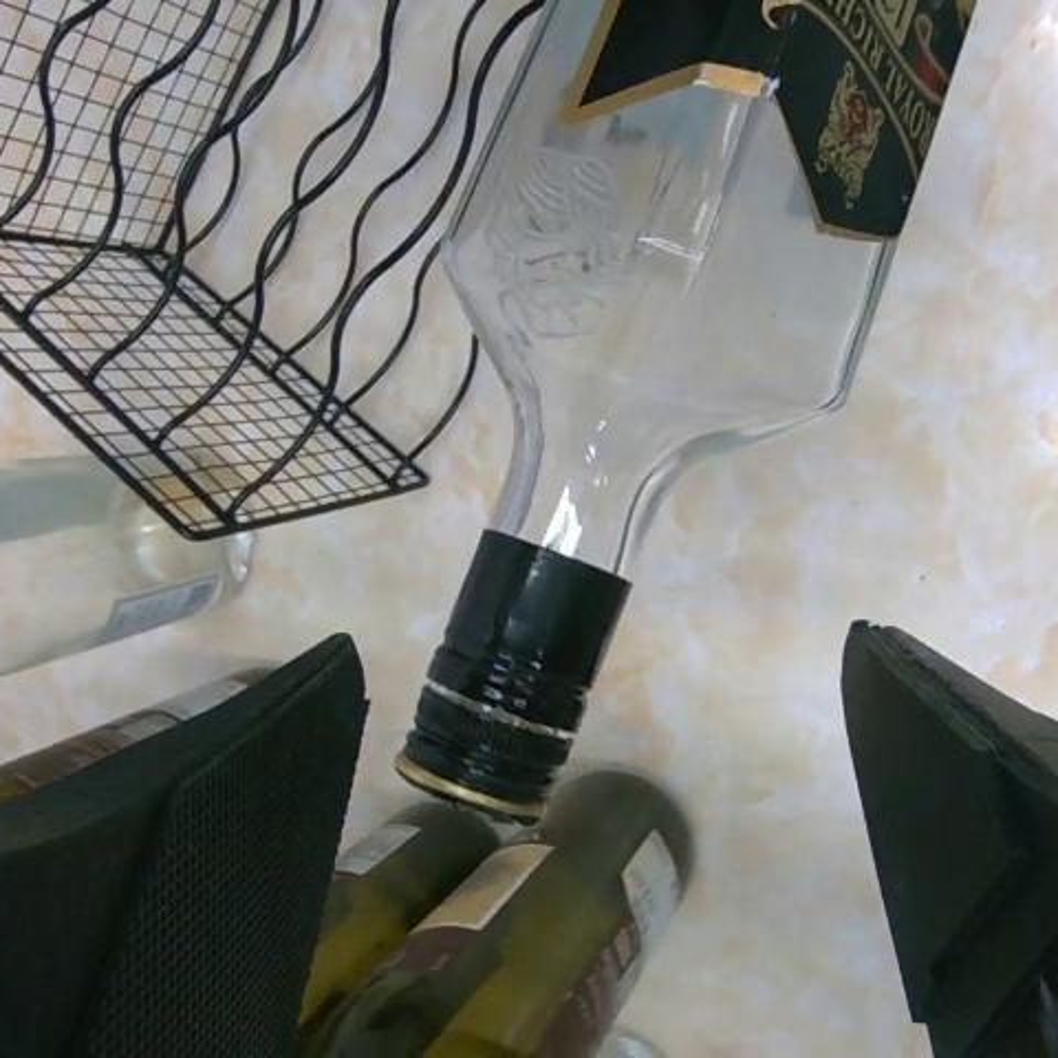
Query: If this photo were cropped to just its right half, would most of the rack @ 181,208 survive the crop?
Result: No.
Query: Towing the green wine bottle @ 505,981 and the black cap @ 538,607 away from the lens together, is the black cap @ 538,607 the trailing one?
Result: Yes.
